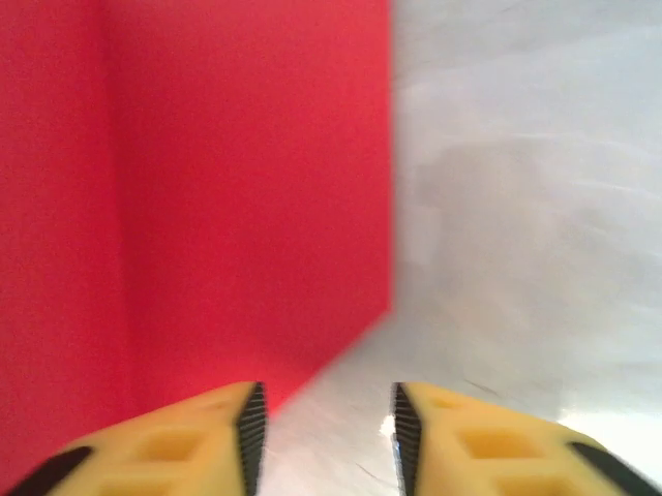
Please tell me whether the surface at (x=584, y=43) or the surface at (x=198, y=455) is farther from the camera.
The surface at (x=584, y=43).
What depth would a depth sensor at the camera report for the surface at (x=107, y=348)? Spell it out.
Thirteen centimetres.
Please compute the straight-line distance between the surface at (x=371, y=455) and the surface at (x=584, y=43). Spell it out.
Twelve centimetres.
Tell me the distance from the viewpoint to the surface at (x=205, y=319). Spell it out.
Twelve centimetres.
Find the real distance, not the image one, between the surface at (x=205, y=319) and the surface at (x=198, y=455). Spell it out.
Six centimetres.
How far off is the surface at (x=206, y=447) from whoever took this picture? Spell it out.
Six centimetres.
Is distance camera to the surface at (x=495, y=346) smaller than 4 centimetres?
No.
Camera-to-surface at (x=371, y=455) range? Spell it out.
Twelve centimetres.
